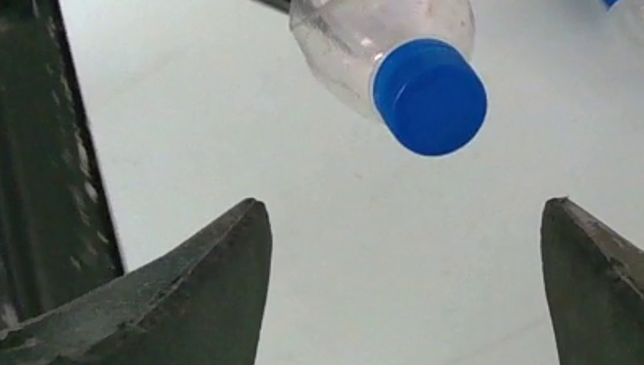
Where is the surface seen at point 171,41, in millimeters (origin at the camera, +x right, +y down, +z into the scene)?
(-104, -99, 497)

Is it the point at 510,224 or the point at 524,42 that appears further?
the point at 524,42

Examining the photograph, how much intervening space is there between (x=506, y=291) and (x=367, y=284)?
92mm

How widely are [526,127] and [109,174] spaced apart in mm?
285

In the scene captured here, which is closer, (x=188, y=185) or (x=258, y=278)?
(x=258, y=278)

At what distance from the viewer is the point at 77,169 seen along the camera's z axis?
47.4 cm

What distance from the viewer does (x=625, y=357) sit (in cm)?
8.7

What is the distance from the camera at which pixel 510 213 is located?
47.0cm

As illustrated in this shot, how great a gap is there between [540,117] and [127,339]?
0.45 m

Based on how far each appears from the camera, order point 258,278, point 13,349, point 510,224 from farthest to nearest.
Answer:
point 510,224 → point 258,278 → point 13,349

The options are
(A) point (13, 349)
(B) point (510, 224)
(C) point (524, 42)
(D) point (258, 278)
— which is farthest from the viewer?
(C) point (524, 42)

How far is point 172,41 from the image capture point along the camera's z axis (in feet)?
1.63

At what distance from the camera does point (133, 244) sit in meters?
0.46

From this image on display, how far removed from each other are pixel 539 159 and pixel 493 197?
44 mm

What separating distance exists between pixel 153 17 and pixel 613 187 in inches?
13.66

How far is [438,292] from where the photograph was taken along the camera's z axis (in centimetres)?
45.7

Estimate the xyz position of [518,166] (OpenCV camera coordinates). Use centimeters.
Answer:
(13.8, -1.1, 47.8)

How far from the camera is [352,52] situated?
0.22 metres

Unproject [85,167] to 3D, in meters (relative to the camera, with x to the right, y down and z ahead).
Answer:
(-0.152, -0.011, 0.475)

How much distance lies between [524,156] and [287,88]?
0.17 m

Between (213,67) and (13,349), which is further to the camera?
(213,67)

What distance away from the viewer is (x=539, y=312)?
0.45 m

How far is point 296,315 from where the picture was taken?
0.45 metres
